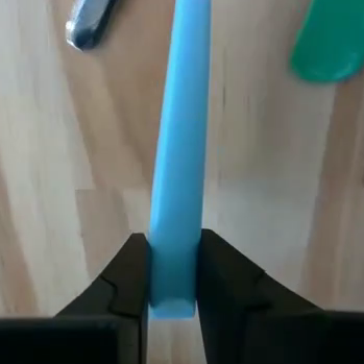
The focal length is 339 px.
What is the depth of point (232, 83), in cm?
10.5
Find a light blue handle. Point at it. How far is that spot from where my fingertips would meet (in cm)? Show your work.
Where the fingertips would meet: pixel (167, 245), depth ≈ 11.0 cm
Light blue handle: pixel (177, 152), depth ≈ 8.6 cm
Forward = object depth - fingertip depth = 8.6 - 11.0 = -2.4 cm
Right of the fingertips ≈ 0.0 cm
Down from the fingertips ≈ -2.8 cm
Straight-line distance = sqrt(forward^2 + right^2 + down^2) = sqrt((-2.4)^2 + 0.0^2 + (-2.8)^2) = 3.7 cm
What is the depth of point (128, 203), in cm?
12.7
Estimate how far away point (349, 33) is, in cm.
9.2
